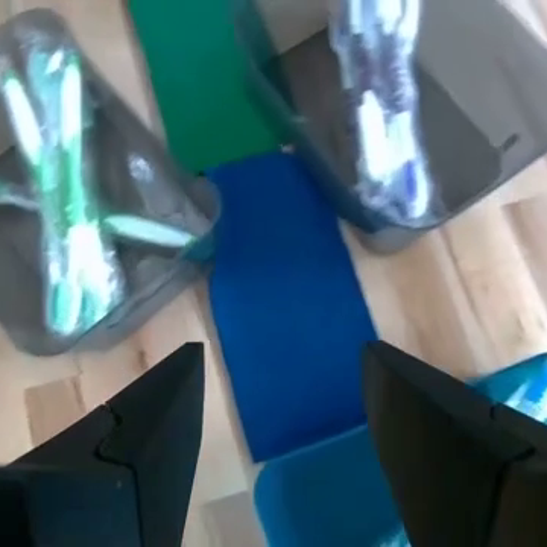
hand lateral shift for the grey bin at x=502, y=96 ... Right 6 inches.
axial distance tip to the grey bin at x=502, y=96 ... 10 inches.
hand-cam up/down offset from the tool axis to the grey bin at x=502, y=96 ... Up 2 inches.
